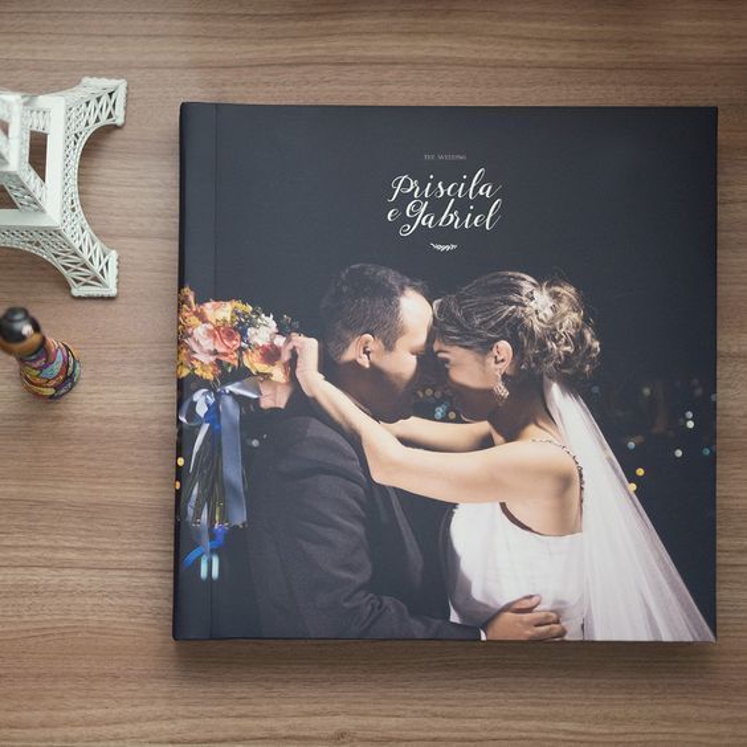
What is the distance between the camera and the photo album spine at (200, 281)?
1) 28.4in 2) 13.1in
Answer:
1
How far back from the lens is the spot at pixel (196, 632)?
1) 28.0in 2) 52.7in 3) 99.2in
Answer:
1
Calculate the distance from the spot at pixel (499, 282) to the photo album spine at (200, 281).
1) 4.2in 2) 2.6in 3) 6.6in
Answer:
3
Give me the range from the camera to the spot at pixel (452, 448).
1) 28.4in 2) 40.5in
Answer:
1
